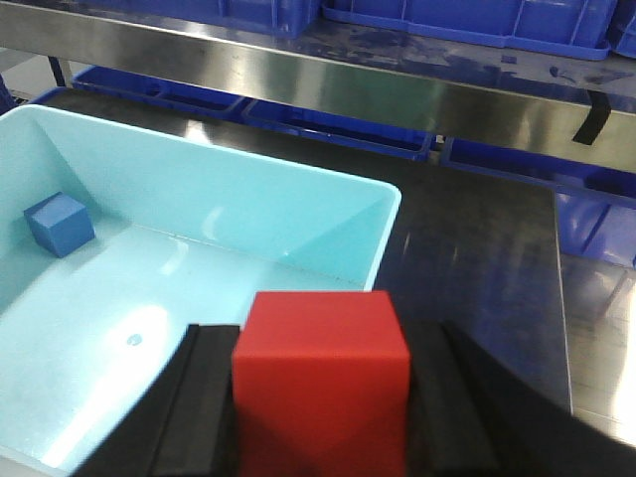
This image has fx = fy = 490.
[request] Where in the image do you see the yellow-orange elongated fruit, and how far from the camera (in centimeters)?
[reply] This photo doesn't show any yellow-orange elongated fruit.
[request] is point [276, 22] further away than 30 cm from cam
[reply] Yes.
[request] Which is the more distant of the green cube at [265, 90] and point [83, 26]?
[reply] I can't tell, because I don't see any green cube.
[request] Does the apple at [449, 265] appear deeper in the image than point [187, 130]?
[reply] I can't see the apple here.
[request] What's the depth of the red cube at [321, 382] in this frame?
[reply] Approx. 9.1 cm.
